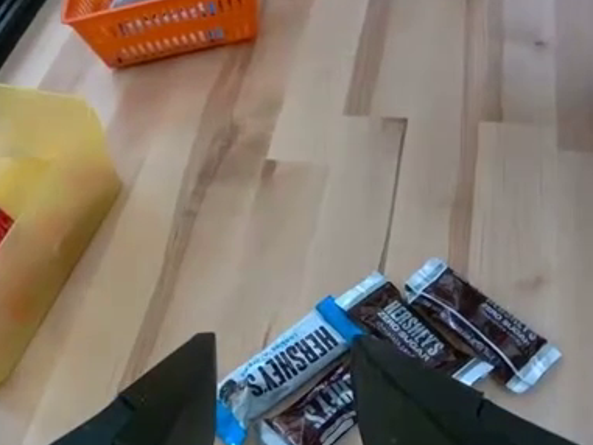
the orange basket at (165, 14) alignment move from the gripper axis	Left by 6.6 cm / up by 10.5 cm
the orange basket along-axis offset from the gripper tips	31.4 cm
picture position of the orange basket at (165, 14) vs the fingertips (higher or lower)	Higher
